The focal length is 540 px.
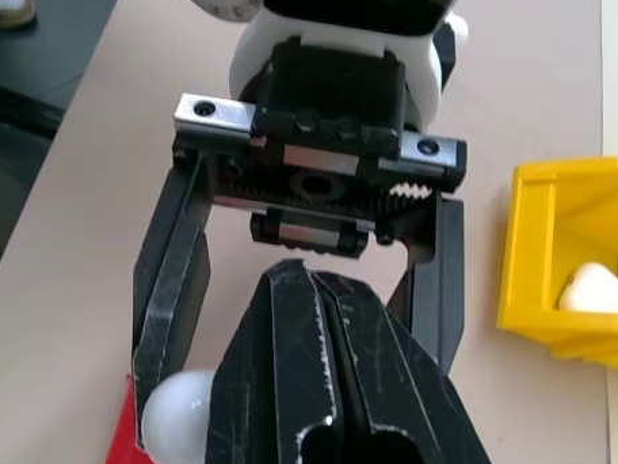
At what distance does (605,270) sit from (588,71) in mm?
199

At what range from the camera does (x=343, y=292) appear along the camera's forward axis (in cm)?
8.1

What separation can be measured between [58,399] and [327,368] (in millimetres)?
239

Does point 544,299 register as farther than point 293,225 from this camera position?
Yes

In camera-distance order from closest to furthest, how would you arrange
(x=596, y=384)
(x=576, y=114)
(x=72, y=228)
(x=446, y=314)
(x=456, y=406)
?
(x=456, y=406), (x=446, y=314), (x=72, y=228), (x=596, y=384), (x=576, y=114)

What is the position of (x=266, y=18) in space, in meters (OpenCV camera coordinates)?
(-0.011, -0.054, 0.138)

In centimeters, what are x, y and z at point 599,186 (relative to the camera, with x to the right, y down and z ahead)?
(18.9, -3.0, 36.4)

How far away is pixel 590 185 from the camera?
36.4 centimetres

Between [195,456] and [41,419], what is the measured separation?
203mm

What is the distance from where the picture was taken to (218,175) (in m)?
0.15

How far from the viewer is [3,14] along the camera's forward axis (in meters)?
1.02

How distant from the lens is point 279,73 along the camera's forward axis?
0.420 ft

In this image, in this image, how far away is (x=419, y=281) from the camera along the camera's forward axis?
0.415 feet

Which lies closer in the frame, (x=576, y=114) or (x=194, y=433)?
(x=194, y=433)

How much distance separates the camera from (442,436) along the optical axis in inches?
2.38

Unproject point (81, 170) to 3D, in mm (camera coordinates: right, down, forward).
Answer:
(-129, -35, 299)

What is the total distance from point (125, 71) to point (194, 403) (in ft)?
0.94

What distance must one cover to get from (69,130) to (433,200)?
9.52 inches

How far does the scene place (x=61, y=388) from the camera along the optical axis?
25.8cm

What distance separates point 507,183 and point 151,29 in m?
0.27

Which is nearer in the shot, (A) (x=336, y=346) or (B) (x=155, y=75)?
(A) (x=336, y=346)

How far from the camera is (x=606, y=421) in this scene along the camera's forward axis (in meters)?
0.36

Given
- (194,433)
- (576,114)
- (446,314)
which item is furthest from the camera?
(576,114)
